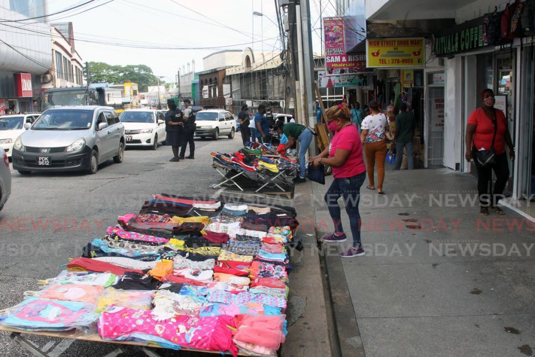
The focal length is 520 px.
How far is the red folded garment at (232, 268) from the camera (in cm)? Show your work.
Opposite edges: (214, 267), (249, 269)
True size ≈ 34.5 cm
Apparent size = √((249 - 214)² + (269 - 267)²) = 35 px
Depth = focal length · true size / apparent size = 520 · 34.5 / 35 = 512.6 cm
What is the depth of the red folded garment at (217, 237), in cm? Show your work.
Opposite edges: (201, 235), (228, 239)
True size ≈ 30.9 cm
Apparent size = √((228 - 201)² + (239 - 235)²) = 27 px
Depth = focal length · true size / apparent size = 520 · 30.9 / 27 = 595.1 cm
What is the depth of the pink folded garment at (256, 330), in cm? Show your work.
Opposite edges: (233, 335), (284, 335)
True size ≈ 36.3 cm
Apparent size = 284 - 233 = 51 px
Depth = focal length · true size / apparent size = 520 · 36.3 / 51 = 370.1 cm
